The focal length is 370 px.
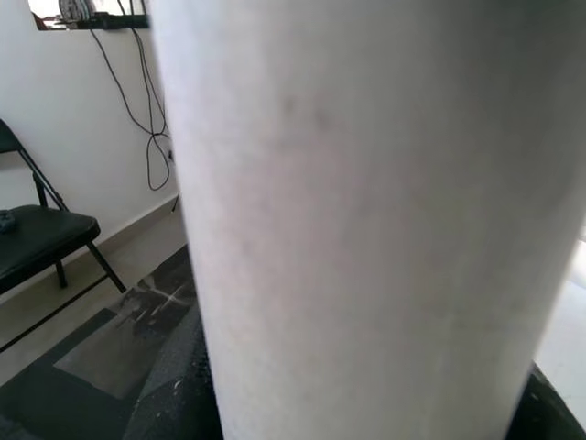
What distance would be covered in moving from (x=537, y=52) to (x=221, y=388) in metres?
0.07

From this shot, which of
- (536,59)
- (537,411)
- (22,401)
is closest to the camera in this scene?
(536,59)

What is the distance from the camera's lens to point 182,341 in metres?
0.07

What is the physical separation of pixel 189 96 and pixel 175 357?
4.5cm

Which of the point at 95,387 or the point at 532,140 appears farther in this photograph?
the point at 95,387

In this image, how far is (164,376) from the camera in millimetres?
63

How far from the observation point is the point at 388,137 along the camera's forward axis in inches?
1.69

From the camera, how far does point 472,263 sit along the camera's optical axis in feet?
0.16

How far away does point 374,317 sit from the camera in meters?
0.05

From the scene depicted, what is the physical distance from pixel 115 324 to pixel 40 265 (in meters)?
0.90

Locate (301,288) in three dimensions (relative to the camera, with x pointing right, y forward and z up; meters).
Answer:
(0.001, 0.051, -0.010)

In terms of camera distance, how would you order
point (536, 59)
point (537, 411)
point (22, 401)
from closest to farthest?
point (536, 59) → point (537, 411) → point (22, 401)

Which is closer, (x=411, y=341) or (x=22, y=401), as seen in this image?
(x=411, y=341)

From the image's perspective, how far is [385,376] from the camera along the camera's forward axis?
0.180ft

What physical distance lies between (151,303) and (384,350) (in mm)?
215

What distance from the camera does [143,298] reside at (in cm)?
24.2

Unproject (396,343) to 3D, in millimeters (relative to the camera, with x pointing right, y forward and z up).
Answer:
(15, 52, -18)

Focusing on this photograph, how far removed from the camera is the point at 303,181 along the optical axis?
0.151 ft

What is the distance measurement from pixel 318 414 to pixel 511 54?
5.6cm

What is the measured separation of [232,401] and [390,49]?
0.06m

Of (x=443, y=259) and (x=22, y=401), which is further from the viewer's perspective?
(x=22, y=401)

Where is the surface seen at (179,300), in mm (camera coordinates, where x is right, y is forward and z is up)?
(-73, 239, -54)

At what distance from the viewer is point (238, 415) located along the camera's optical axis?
62mm
